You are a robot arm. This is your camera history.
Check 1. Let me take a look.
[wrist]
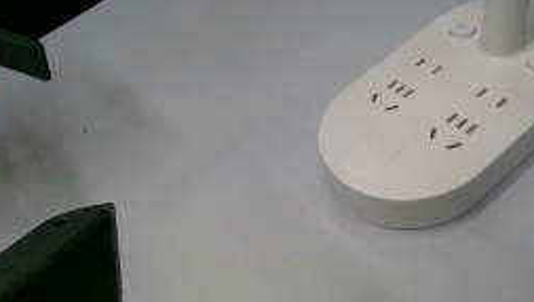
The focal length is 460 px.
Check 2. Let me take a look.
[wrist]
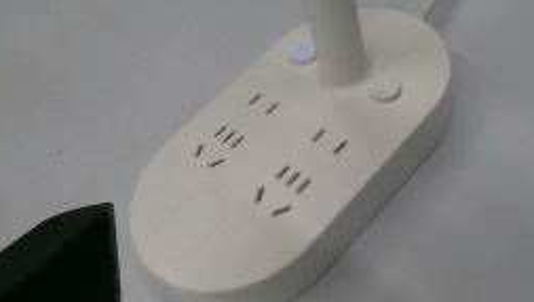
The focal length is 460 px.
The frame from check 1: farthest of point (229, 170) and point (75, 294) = point (229, 170)
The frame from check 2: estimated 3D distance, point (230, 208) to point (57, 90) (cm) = 21.5
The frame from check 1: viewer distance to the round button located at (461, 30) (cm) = 28.3
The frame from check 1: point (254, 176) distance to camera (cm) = 30.1
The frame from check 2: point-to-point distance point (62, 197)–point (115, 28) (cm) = 15.6
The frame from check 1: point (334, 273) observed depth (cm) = 24.0
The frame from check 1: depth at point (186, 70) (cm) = 39.8
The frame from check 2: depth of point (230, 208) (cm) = 19.9
